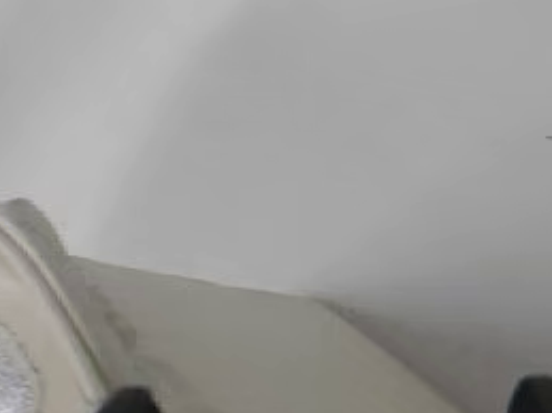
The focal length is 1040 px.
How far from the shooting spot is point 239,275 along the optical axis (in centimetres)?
36.3

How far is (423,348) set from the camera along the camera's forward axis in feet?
1.043

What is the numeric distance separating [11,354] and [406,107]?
0.192m

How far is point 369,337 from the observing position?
12.95 inches

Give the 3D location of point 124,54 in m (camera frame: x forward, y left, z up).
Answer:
(0.421, 0.059, 0.060)

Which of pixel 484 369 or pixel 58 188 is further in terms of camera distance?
pixel 58 188

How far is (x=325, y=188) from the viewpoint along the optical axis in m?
0.353

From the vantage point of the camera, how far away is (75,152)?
1.390 feet

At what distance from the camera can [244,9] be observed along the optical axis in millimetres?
393

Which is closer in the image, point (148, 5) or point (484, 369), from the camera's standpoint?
point (484, 369)

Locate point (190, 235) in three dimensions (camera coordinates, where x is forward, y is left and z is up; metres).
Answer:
(0.380, 0.031, -0.010)

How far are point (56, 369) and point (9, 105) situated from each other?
294 millimetres

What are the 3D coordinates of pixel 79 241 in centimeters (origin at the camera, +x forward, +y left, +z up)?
(41.0, 7.5, -1.4)

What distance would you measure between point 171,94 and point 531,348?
175mm

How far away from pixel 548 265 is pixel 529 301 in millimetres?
12

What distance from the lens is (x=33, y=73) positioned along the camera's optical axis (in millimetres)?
449

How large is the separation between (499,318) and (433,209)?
0.042m

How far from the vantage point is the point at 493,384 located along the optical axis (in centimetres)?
30.2

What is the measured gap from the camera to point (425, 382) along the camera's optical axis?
0.313 meters
